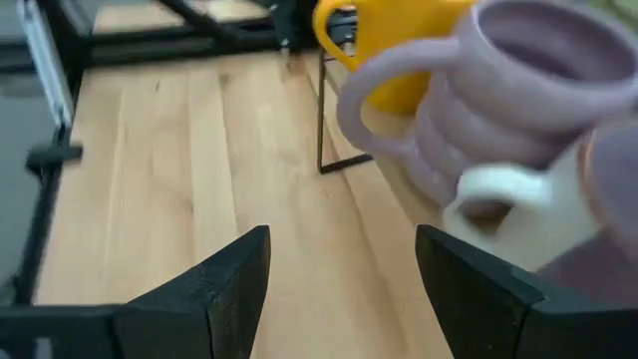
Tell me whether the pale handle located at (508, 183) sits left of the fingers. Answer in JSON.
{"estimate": false}
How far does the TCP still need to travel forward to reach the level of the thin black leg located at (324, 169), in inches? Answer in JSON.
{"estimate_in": 11.3}
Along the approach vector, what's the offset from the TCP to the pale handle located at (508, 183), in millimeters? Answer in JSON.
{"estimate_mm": 21}
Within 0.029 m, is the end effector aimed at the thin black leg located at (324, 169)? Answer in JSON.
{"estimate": false}
